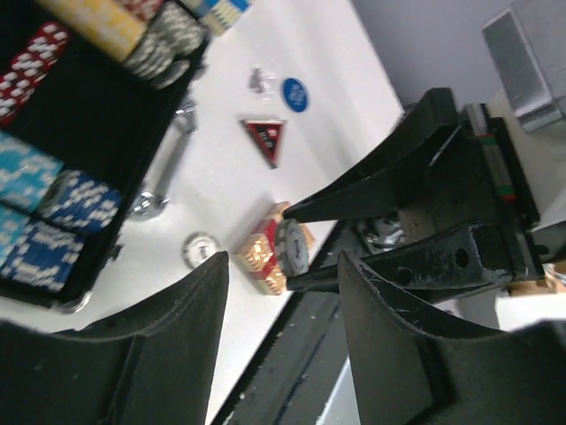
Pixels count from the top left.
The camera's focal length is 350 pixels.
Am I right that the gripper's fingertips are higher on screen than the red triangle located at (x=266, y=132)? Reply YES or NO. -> NO
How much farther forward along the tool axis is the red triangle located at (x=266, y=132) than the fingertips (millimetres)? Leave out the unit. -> 266
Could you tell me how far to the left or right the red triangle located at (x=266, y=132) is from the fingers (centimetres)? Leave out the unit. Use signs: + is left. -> 2.1
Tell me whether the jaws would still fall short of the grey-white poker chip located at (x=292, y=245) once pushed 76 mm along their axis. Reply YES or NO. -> NO
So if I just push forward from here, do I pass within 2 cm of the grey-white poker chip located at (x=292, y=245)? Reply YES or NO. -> NO
